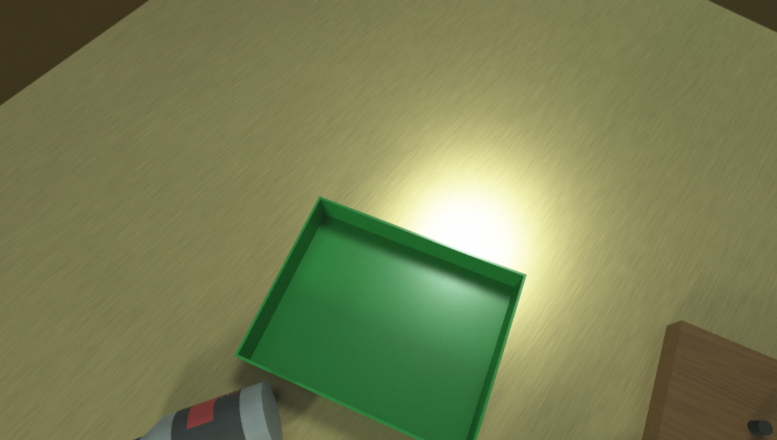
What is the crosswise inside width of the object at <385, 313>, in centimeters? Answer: 13.6
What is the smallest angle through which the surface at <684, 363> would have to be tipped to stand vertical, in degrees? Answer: 90
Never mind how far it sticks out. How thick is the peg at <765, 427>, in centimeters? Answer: 0.9
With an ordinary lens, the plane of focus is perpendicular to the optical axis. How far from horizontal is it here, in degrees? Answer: 24
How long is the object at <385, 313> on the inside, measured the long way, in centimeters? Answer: 17.4
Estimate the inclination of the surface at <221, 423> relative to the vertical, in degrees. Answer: 82
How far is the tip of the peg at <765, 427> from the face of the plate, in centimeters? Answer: 1.1
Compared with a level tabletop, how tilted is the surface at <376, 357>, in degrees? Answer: 0
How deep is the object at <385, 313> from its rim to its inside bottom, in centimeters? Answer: 3.1
